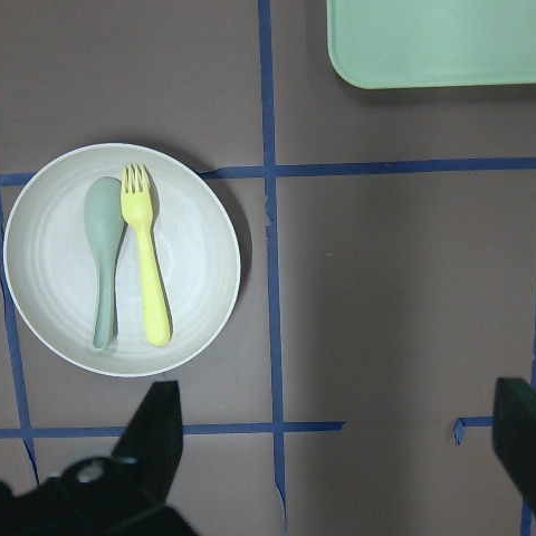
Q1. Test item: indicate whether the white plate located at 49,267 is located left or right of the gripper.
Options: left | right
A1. left

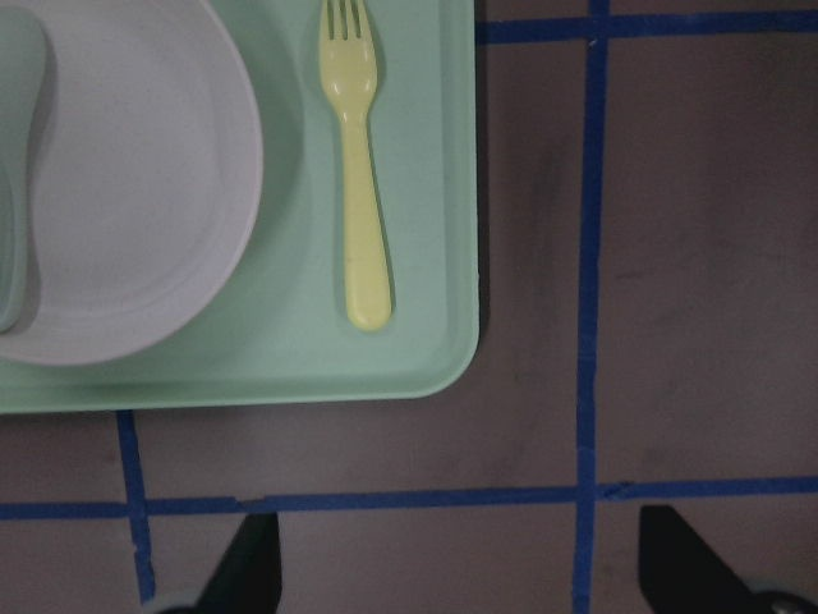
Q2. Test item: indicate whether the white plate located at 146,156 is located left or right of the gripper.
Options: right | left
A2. left

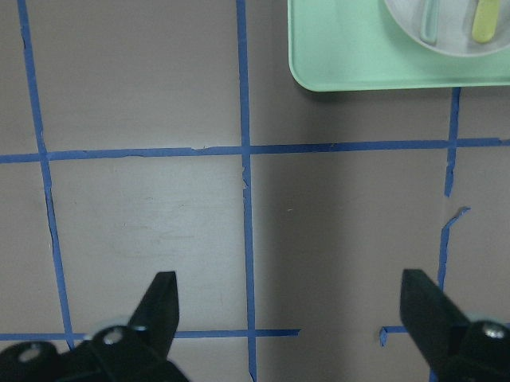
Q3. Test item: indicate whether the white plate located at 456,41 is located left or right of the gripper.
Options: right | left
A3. right

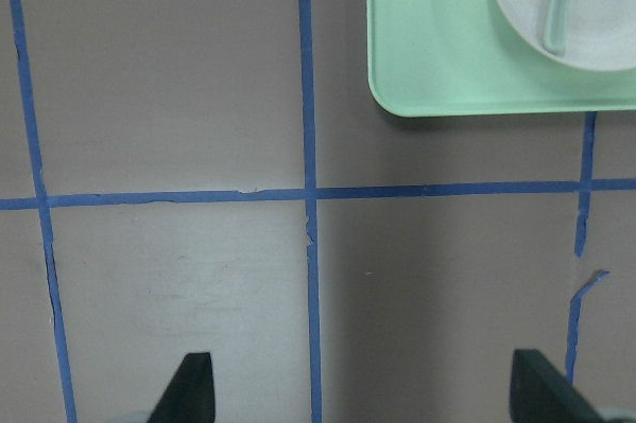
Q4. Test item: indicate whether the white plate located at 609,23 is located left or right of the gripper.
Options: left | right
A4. right

